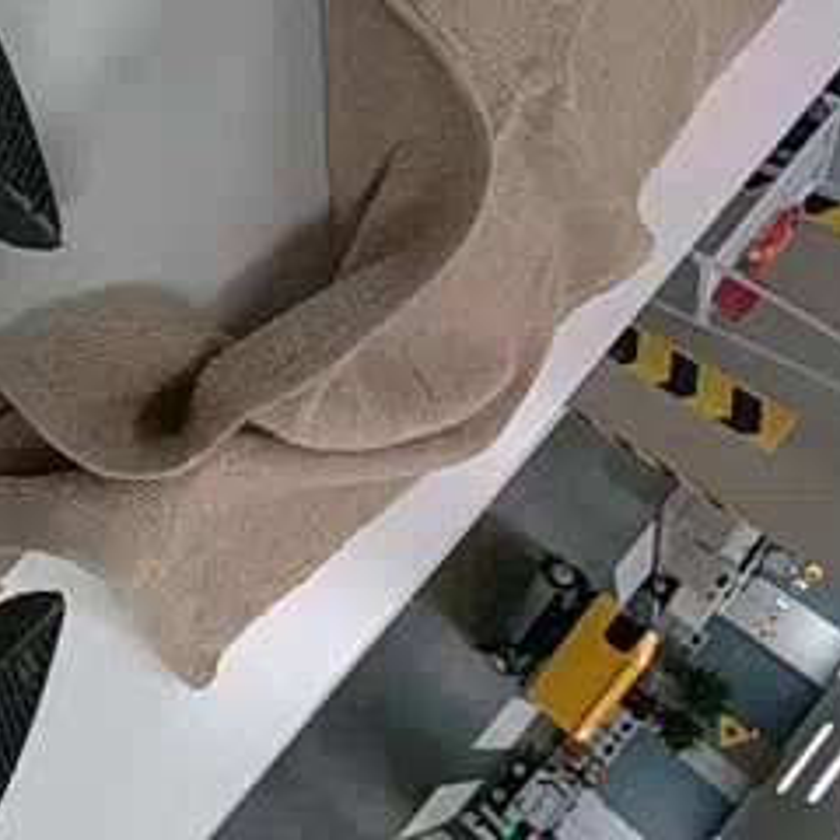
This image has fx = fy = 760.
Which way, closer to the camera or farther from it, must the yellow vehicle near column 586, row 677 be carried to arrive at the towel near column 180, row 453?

closer

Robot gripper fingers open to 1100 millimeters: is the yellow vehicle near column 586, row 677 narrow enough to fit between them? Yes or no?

Yes.

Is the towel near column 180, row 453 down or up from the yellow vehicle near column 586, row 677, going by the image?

up

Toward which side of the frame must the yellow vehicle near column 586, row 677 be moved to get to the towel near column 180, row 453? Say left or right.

left

